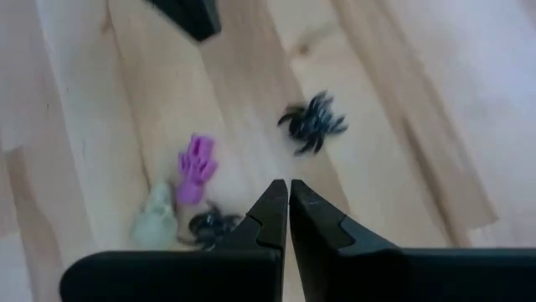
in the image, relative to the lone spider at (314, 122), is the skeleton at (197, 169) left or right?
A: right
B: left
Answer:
B
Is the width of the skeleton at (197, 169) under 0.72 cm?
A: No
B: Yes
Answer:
A
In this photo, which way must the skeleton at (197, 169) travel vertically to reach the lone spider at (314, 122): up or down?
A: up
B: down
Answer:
A
